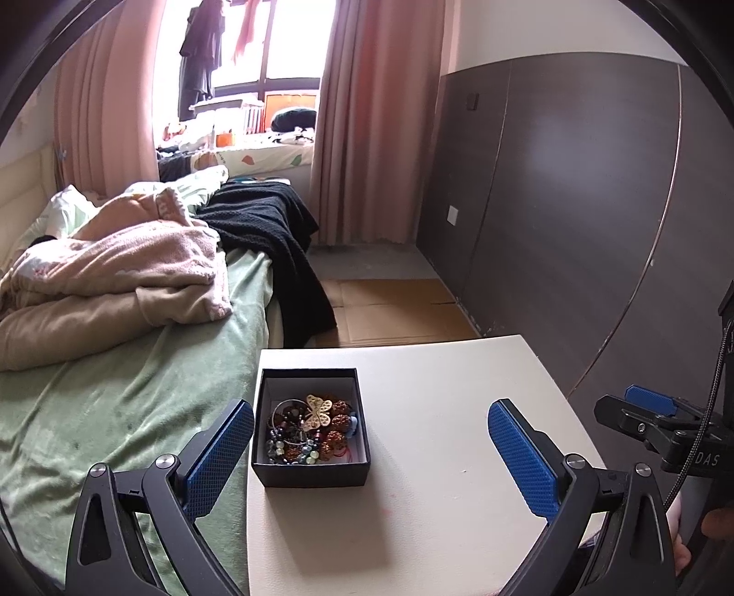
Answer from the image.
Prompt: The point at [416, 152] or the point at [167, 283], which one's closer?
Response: the point at [167, 283]

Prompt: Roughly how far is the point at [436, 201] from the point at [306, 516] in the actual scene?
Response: 1591 millimeters

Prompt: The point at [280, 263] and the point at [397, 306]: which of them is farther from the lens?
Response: the point at [397, 306]

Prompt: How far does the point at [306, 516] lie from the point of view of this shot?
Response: 215 millimeters

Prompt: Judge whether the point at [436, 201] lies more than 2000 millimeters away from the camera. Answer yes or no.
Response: no

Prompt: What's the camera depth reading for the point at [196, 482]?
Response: 60 millimeters

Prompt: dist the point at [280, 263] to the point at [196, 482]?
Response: 699 millimeters

